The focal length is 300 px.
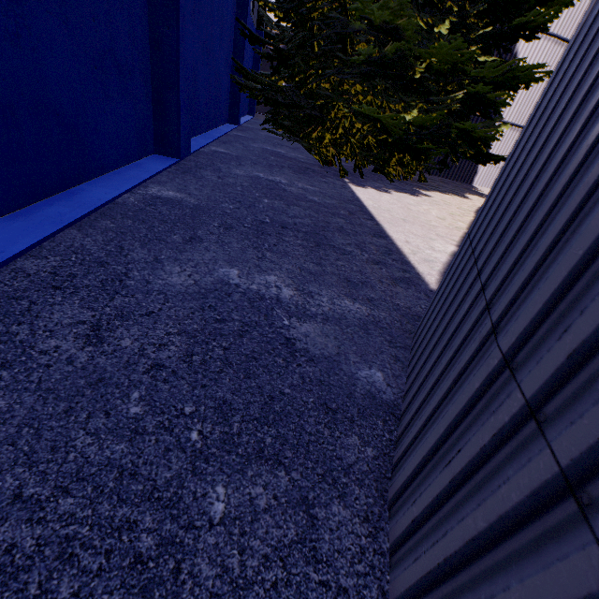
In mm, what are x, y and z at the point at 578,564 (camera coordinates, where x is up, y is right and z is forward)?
(-470, 495, 531)

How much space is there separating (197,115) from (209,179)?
4918 mm

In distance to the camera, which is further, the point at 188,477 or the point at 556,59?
the point at 556,59

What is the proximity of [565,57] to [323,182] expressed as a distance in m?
6.27

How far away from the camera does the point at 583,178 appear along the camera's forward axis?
2.88ft

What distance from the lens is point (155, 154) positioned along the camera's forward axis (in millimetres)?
6113

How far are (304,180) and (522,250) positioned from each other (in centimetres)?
688

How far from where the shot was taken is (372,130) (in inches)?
312

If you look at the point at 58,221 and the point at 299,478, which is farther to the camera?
the point at 58,221

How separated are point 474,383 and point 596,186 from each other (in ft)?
2.19

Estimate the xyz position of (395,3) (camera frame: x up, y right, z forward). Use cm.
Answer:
(586, 190, 593)

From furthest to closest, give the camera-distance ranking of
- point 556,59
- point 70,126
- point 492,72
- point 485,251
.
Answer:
1. point 556,59
2. point 492,72
3. point 70,126
4. point 485,251

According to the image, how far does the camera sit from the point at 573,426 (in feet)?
2.05

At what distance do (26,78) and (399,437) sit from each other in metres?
4.42

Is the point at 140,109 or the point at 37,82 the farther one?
the point at 140,109

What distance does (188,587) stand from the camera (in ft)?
3.48

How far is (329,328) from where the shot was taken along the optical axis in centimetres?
250

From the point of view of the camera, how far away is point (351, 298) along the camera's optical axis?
3.01 metres

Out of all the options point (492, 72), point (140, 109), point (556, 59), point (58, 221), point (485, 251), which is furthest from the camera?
point (556, 59)

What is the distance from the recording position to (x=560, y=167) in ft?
3.52

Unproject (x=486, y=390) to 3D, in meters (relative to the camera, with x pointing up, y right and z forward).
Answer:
(-0.29, 0.60, 0.96)

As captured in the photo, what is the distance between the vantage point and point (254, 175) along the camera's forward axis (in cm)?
663

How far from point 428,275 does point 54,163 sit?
183 inches
